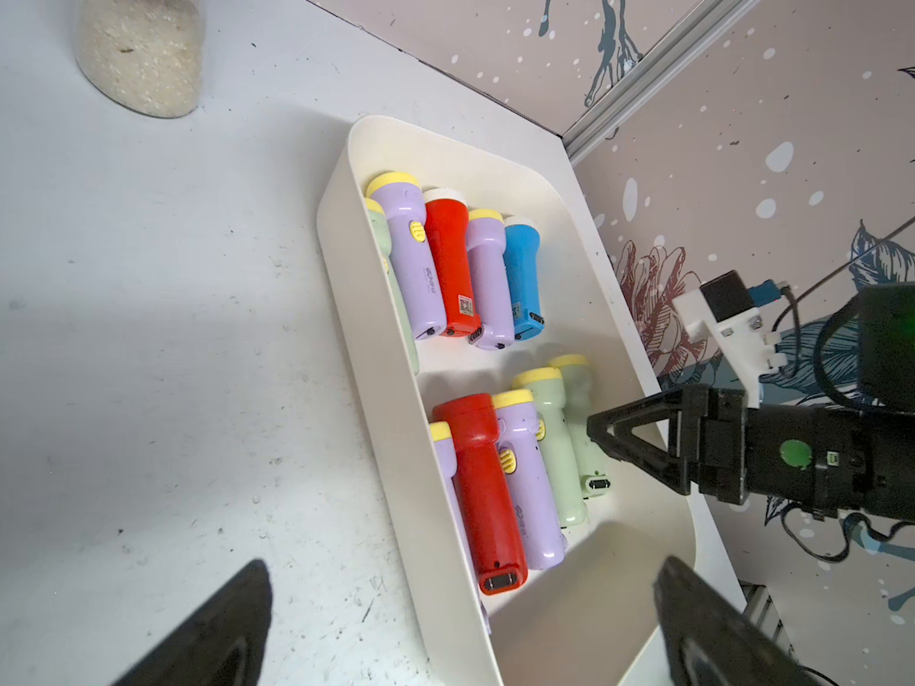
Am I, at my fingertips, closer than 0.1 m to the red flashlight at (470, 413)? no
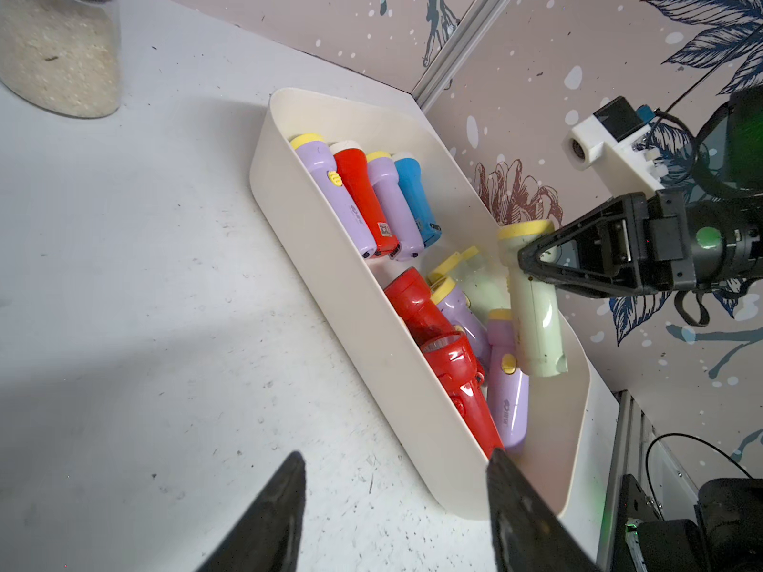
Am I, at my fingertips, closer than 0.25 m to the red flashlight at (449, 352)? yes
